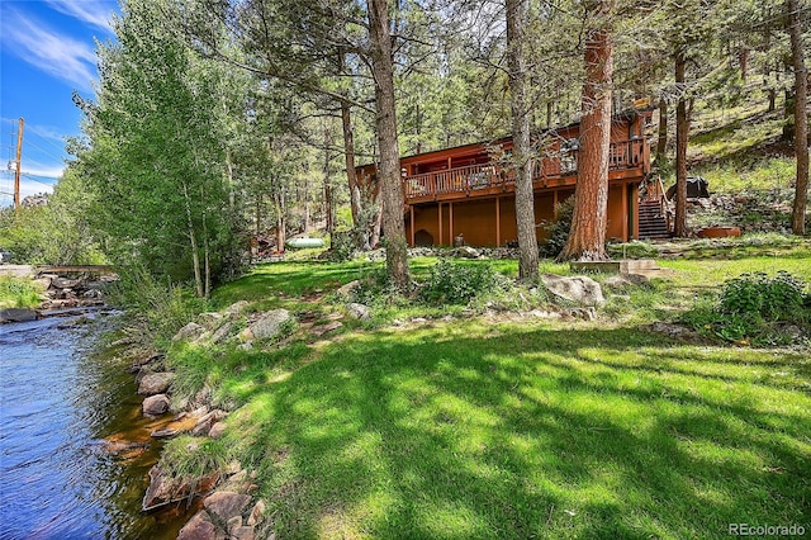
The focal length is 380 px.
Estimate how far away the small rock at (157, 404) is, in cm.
491.0
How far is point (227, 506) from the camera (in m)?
2.781
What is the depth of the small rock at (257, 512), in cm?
264.1
